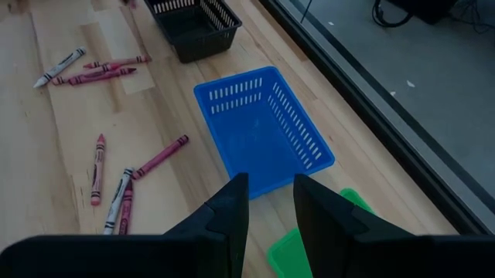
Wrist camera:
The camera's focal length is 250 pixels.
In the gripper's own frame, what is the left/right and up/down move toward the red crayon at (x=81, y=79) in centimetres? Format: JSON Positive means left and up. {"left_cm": 25.1, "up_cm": 1.2}
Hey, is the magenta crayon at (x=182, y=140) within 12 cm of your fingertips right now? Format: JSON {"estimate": false}
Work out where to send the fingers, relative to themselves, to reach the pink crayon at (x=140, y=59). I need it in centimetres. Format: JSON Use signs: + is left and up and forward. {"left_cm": 18.1, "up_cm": 3.8, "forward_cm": 31.2}
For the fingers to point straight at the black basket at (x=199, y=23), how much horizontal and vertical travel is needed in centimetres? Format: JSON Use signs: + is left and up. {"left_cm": 10.0, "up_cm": 9.4}
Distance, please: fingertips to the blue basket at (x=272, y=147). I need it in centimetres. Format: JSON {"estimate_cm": 22.8}
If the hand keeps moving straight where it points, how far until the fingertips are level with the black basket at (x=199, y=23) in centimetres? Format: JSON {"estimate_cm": 39.6}
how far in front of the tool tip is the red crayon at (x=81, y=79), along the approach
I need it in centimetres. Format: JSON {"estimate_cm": 26.7}
